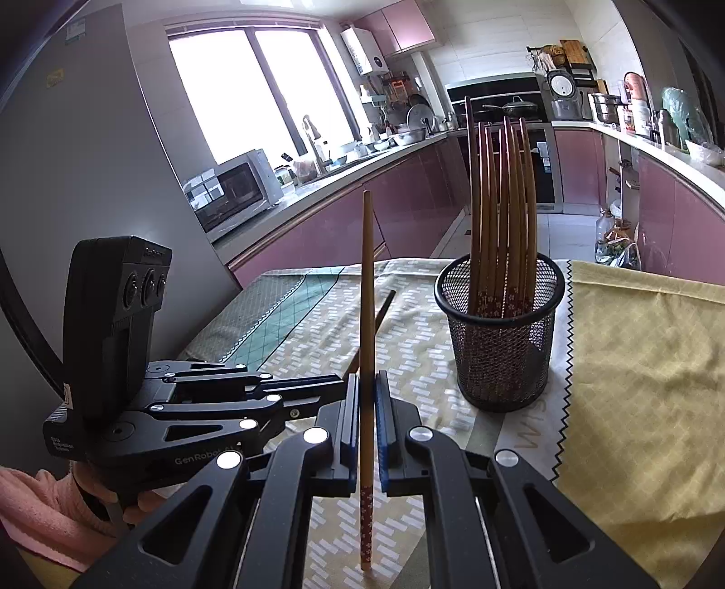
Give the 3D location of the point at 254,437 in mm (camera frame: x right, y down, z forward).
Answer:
(-46, 52, 103)

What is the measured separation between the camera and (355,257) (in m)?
1.141

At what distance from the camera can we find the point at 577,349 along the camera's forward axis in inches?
7.73

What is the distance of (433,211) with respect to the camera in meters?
1.780

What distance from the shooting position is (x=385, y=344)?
0.299m

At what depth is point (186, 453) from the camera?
0.080 m

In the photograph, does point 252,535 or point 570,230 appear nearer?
point 252,535

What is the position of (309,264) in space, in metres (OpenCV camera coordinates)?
(-0.190, -0.171, 0.944)

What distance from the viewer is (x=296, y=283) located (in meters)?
0.509

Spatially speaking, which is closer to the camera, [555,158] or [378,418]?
[378,418]

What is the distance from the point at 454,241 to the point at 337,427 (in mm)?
2129

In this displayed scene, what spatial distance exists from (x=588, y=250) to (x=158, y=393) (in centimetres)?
203.1

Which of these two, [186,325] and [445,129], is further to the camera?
[445,129]

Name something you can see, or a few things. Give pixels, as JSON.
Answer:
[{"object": "yellow cloth", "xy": [635, 384]}]

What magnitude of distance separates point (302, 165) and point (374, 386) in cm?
162.9

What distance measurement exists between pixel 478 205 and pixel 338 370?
8.31 inches

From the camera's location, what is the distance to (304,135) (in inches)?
64.41

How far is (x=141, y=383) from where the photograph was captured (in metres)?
0.118
